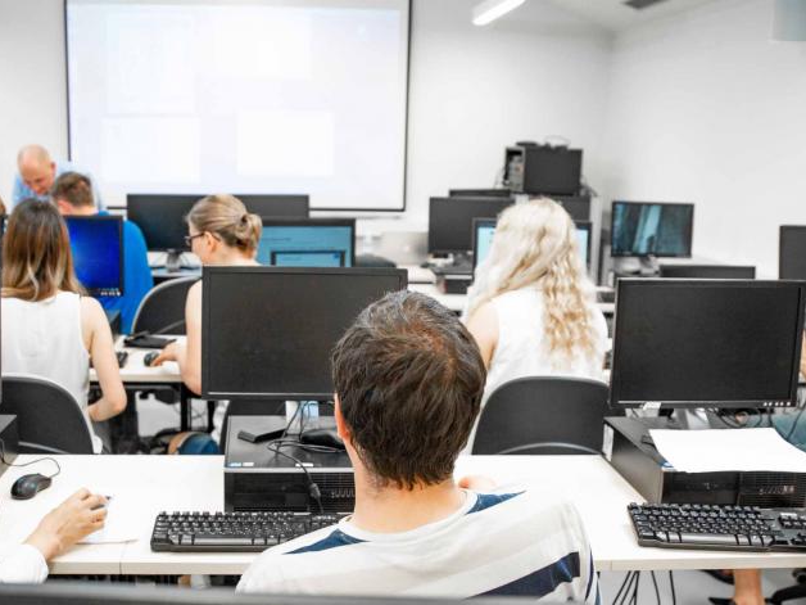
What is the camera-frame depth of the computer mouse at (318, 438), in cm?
185.2
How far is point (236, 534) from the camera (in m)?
1.620
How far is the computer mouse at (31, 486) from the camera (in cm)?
184.1
